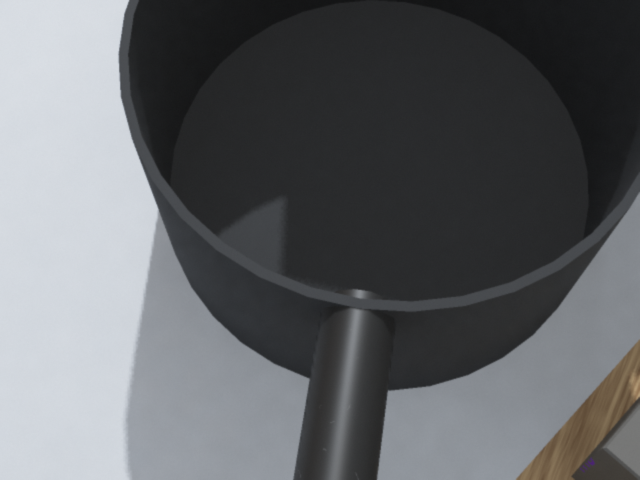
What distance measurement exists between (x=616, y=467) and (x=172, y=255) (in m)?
0.176

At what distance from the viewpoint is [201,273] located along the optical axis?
37.0cm

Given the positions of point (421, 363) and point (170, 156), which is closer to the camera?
point (421, 363)

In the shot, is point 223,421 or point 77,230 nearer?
point 223,421

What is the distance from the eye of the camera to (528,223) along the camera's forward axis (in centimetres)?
42.8

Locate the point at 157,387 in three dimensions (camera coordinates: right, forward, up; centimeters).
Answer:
(-5.8, 40.7, -5.3)

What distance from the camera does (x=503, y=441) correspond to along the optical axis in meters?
0.400

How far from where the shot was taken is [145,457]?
39.7cm

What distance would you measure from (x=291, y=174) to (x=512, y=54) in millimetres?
103

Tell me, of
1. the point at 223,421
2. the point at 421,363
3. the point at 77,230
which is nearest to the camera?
the point at 421,363

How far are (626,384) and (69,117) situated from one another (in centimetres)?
23.4

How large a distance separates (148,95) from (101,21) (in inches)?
3.78

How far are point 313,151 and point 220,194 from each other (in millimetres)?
40

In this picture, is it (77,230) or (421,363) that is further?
(77,230)

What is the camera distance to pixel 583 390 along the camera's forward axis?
408 millimetres

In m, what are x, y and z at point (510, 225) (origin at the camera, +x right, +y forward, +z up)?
(0.071, 0.427, 0.005)

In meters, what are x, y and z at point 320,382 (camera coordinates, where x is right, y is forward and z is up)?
(0.000, 0.309, -0.039)

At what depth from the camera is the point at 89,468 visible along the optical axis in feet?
1.298

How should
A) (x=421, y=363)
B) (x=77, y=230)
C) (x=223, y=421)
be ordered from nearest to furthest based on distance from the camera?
(x=421, y=363) → (x=223, y=421) → (x=77, y=230)

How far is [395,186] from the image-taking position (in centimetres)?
43.3

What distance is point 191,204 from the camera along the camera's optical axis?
43.0 centimetres

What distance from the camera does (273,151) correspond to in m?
0.438

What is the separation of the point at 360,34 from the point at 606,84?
10.4 cm
